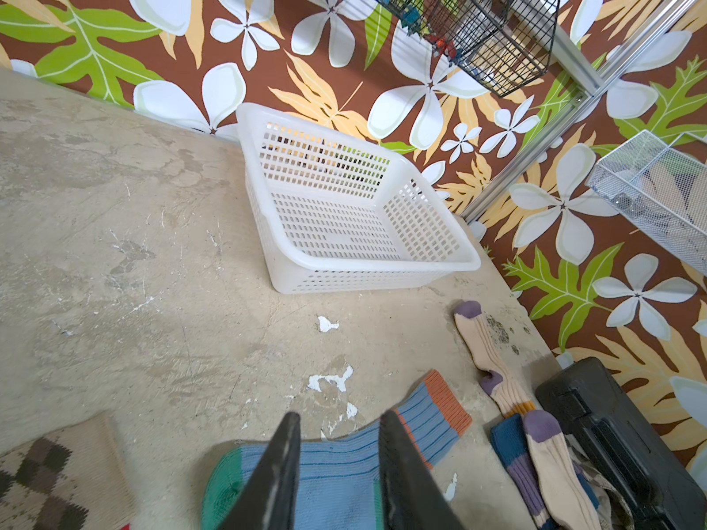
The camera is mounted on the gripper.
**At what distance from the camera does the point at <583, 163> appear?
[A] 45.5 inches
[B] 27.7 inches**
[B] 27.7 inches

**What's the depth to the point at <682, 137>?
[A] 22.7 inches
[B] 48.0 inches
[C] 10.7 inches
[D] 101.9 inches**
[A] 22.7 inches

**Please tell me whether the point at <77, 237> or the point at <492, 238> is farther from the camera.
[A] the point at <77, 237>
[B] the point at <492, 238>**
[B] the point at <492, 238>

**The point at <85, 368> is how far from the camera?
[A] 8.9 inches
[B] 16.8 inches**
[A] 8.9 inches

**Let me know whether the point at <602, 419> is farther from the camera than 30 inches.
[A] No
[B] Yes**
[A] No

